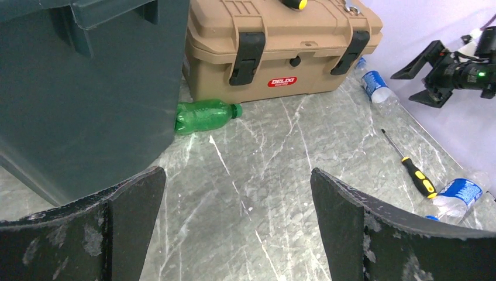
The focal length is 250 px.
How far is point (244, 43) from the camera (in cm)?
42.0
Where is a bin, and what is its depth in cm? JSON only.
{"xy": [92, 52], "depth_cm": 18.8}
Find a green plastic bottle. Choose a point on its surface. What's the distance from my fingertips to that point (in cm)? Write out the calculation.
Where the fingertips would meet: pixel (237, 171), depth ≈ 14.9 cm
Green plastic bottle: pixel (203, 115), depth ≈ 50.2 cm
Forward = object depth - fingertip depth = 50.2 - 14.9 = 35.3 cm
Right of the fingertips ≈ -8.0 cm
Down from the fingertips ≈ -7.0 cm
Distance = √(forward² + right² + down²) = √(35.3² + (-8.0)² + (-7.0)²) = 36.9 cm
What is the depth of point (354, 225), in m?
0.088
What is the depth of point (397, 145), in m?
0.654
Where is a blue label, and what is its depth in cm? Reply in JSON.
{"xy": [372, 81], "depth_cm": 72.0}
